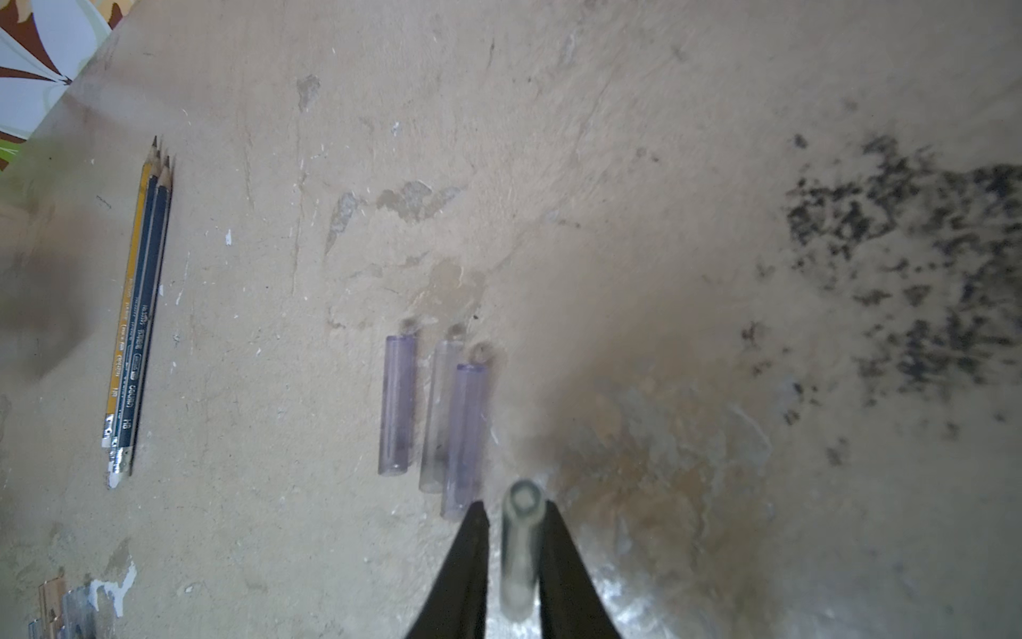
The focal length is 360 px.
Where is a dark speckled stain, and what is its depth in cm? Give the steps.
Location: (921, 227)
Edges: (904, 155), (904, 392)
Apparent size = 392 - 155 = 237 px
True size ≈ 5.2 cm
Distance = focal length · true size / apparent size = 360 · 5.2 / 237 = 7.9 cm
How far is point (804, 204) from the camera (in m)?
0.092
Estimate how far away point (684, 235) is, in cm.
10.2
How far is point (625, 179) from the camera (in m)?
0.111
